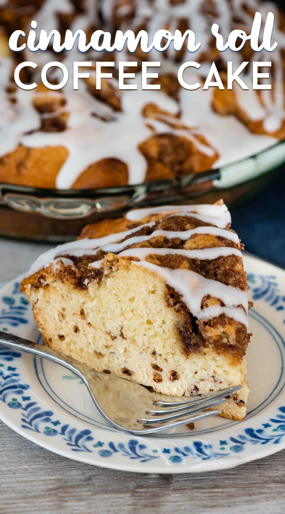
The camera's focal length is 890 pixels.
sensor-to-cinnamon roll coffee cake at 151,300 distance	447 mm
camera-to-point at 176,270 distance	442 mm
depth at the point at 115,424	419 mm
closest to lens, the point at 68,365 or the point at 126,143	the point at 68,365
est. distance the cinnamon roll coffee cake at 151,300 to the point at 115,424	66 mm
